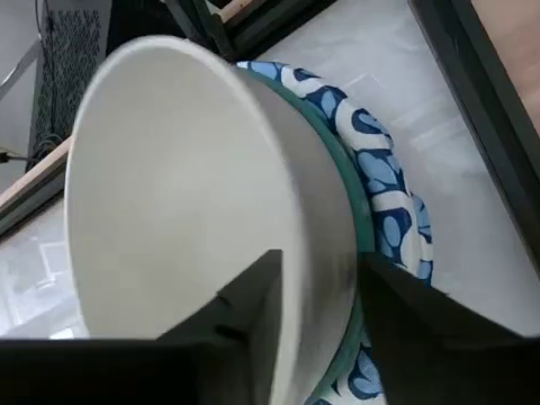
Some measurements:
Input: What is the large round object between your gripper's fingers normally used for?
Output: It is a bowl, normally used for holding or serving food.
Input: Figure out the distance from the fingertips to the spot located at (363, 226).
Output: 38 millimetres
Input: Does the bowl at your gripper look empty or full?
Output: Empty
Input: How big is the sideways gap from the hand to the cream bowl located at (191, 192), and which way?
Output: 60 millimetres left
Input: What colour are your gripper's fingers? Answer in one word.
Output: Black
